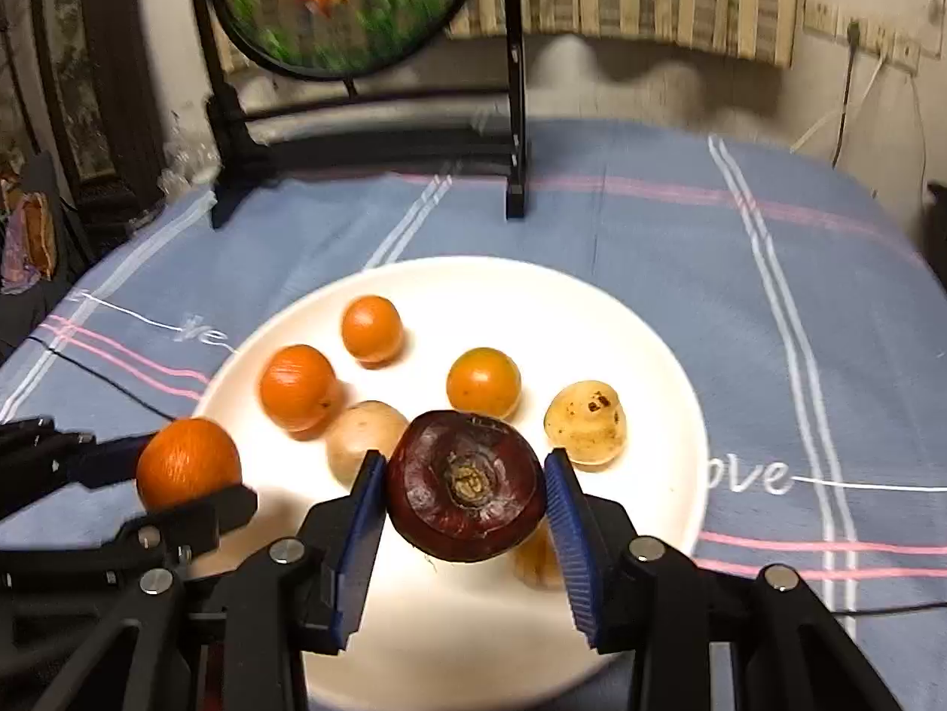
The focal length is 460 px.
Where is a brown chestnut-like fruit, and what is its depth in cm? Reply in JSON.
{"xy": [465, 480], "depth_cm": 11.0}
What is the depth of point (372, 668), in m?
0.145
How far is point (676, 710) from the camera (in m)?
0.041
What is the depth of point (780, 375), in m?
0.233
